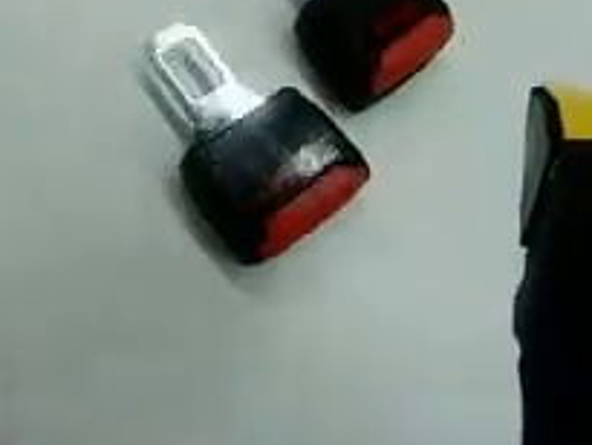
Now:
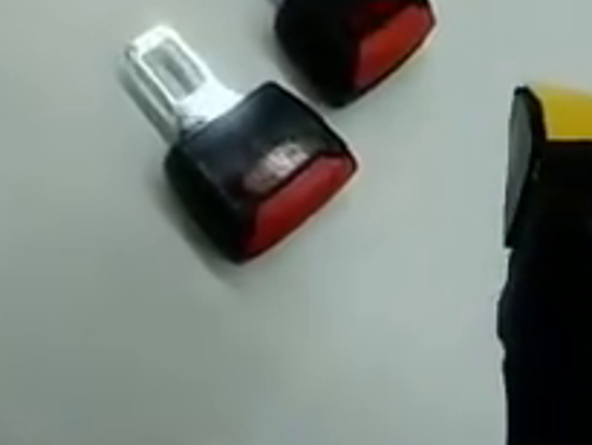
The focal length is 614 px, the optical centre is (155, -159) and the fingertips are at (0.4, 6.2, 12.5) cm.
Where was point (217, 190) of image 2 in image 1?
[232, 193]
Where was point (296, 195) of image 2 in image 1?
[309, 201]
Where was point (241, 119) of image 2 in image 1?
[259, 122]
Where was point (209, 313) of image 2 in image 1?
[218, 317]
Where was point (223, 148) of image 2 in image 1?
[241, 151]
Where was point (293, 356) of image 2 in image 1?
[302, 360]
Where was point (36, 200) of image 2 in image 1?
[46, 201]
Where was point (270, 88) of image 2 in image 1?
[288, 92]
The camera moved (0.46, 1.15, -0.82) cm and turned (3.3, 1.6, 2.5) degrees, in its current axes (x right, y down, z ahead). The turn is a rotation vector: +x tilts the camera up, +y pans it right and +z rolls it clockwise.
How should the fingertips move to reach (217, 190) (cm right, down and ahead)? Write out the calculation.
Match in image 1: (232, 193)
Lens distortion: too large to triangulate
Depth by eye ≈ 17.8 cm
Right of the camera ≈ 2.0 cm
Down from the camera ≈ 11.5 cm
From the fingertips = (right, down, depth) - fingertips = (2.0, 11.5, 17.8) - (0.4, 6.2, 12.5) = (1.6, 5.3, 5.3) cm
Between the fingers? no
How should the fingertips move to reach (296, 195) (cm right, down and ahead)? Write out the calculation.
Match in image 1: (309, 201)
Lens distortion: too large to triangulate
Depth by eye ≈ 17.7 cm
Right of the camera ≈ 4.7 cm
Down from the camera ≈ 11.8 cm
From the fingertips = (right, down, depth) - fingertips = (4.7, 11.8, 17.7) - (0.4, 6.2, 12.5) = (4.3, 5.6, 5.2) cm
Between the fingers? no
